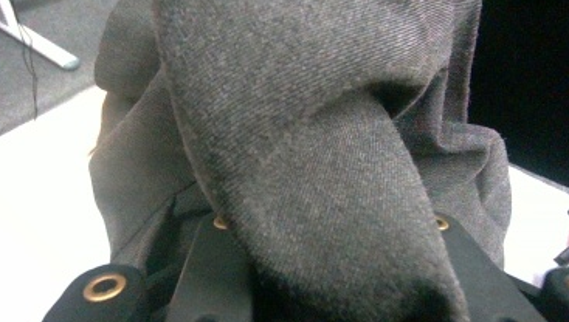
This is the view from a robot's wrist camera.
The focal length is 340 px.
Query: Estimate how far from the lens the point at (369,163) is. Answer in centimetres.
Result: ~6.5 cm.
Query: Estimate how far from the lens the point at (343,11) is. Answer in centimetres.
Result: ~6.4 cm.
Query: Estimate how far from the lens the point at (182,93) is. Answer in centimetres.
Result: ~6.3 cm.
